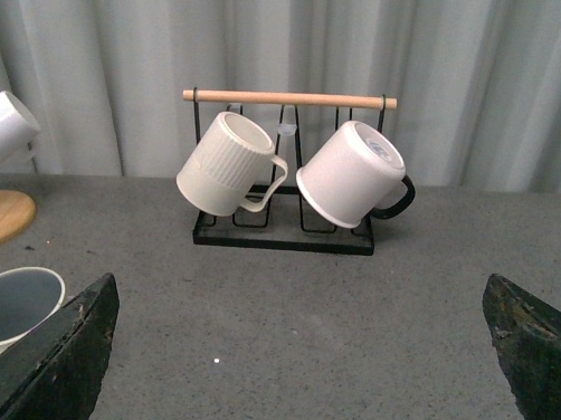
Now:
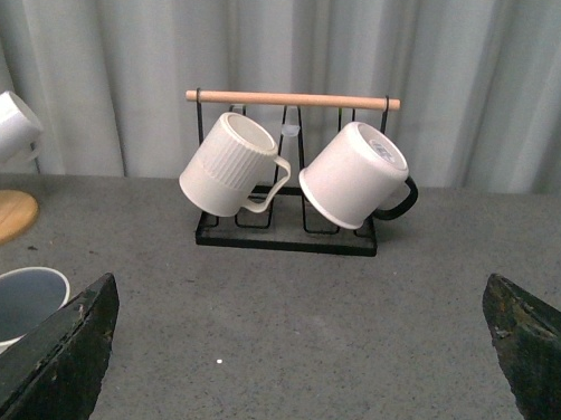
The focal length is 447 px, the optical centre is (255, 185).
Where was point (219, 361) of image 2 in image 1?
[216, 360]
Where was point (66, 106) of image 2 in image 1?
[63, 106]
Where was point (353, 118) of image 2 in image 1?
[350, 117]
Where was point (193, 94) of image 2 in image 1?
[190, 93]
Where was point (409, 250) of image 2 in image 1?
[406, 249]
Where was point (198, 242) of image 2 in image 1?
[195, 242]
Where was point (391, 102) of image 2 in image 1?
[388, 100]
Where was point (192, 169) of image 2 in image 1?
[189, 168]
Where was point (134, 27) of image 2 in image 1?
[131, 26]
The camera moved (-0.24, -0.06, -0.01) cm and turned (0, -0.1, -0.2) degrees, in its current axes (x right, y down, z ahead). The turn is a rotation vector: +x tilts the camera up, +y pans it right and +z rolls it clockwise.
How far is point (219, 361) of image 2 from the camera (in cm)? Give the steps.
In image 1: (216, 360)
Lens distortion: small
Corrected for the turn = (216, 360) rotated by (0, 0.1, 0.2) degrees = (216, 360)
Parallax in x = 216 - 219 = -3 px, too small to triangulate
Depth by eye: about 41.3 cm
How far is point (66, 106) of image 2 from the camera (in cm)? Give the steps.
In image 1: (63, 106)
Lens distortion: small
Corrected for the turn = (63, 106) rotated by (0, 0.1, 0.2) degrees = (64, 105)
Parallax in x = 64 - 66 = -2 px, too small to triangulate
Depth by eye: about 64.3 cm
